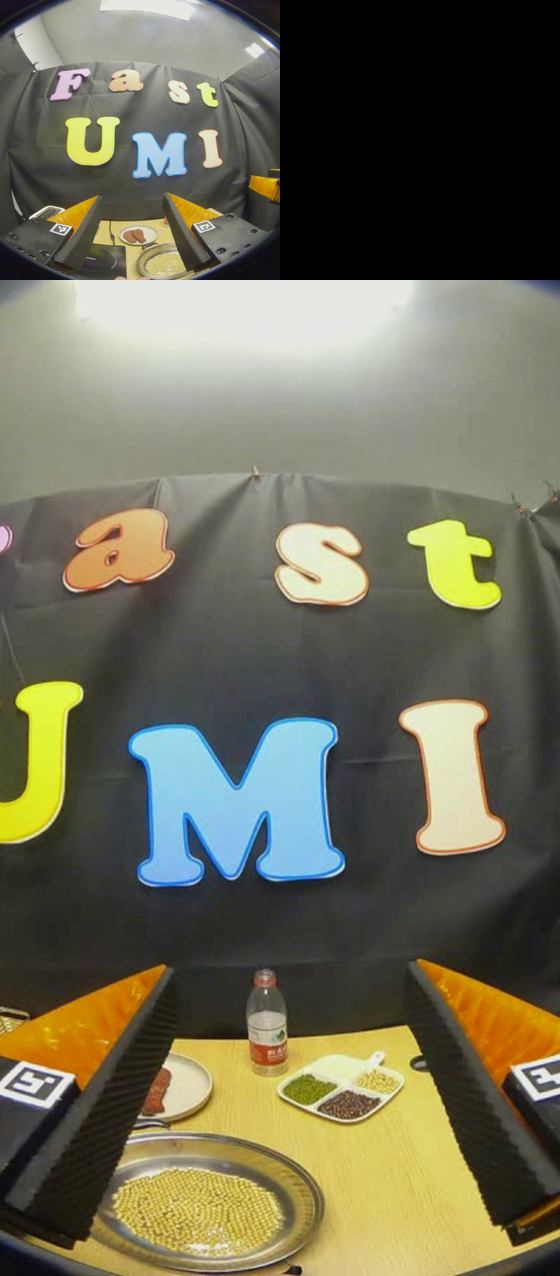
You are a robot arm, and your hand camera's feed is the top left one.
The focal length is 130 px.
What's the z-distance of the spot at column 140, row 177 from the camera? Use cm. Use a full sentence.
Seen from the camera, the spot at column 140, row 177 lies at a depth of 71.6 cm.
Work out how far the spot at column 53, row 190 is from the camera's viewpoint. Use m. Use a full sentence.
The z-distance from the camera to the spot at column 53, row 190 is 0.610 m.
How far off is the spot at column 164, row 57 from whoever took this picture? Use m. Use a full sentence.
From the viewpoint of this photo, the spot at column 164, row 57 is 1.830 m away.
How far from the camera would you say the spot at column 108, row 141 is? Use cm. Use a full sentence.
In camera coordinates, the spot at column 108, row 141 has a depth of 72.6 cm.
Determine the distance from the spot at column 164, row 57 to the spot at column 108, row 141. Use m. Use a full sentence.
The distance separating the spot at column 164, row 57 and the spot at column 108, row 141 is roughly 2.223 m.
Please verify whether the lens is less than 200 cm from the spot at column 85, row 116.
Yes
